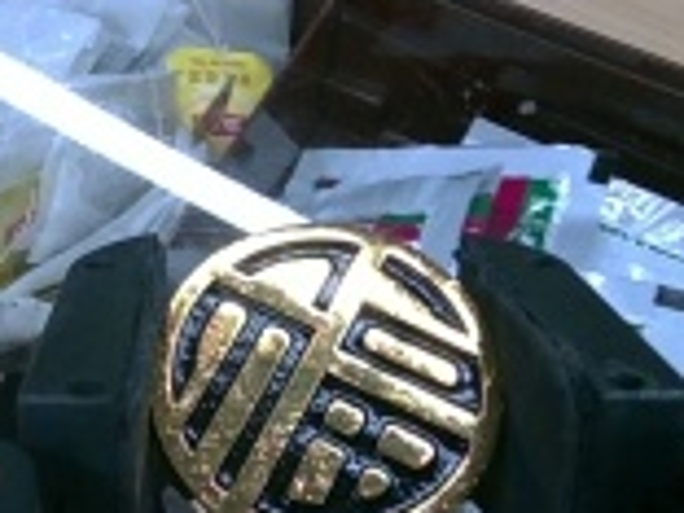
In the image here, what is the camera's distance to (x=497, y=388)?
8.6cm

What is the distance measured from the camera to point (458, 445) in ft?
0.27

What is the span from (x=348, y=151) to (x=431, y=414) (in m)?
0.17

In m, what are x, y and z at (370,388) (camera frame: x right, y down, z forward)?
(0.002, 0.012, 0.085)

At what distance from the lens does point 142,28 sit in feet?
0.76

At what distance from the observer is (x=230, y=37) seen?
9.51 inches

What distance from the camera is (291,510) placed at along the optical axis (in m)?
0.08

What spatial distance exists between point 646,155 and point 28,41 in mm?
147

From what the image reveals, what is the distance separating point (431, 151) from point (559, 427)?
0.551 feet

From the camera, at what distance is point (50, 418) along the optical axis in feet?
0.22

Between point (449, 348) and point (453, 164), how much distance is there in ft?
0.48

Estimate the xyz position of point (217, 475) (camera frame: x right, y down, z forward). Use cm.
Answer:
(-1.1, 1.9, 8.1)

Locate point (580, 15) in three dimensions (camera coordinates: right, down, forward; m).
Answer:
(0.073, -0.075, 0.306)

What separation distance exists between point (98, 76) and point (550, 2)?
0.16m

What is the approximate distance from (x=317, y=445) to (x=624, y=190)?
160mm

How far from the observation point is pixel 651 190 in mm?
233

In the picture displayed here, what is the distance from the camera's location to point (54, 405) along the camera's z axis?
6.7 cm

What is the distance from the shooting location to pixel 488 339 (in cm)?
8.8
